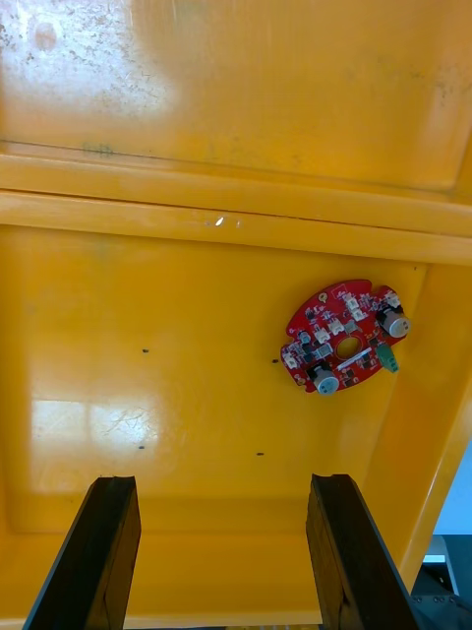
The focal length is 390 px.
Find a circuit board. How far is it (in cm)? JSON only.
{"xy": [319, 333], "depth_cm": 26.5}
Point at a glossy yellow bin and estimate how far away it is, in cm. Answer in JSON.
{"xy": [161, 213], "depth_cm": 18.0}
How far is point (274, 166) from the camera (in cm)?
23.9
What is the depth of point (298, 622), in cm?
29.8
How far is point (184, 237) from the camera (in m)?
0.186
